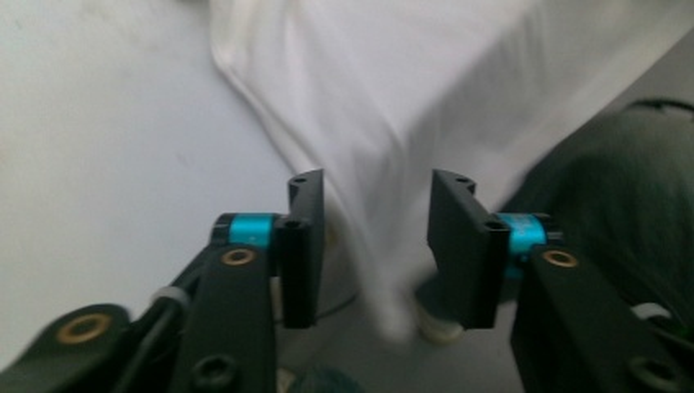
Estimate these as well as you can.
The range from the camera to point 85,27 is 21 centimetres.
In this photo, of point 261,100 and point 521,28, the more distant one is point 521,28.
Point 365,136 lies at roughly 16 centimetres from the camera.
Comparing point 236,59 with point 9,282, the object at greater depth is point 236,59.
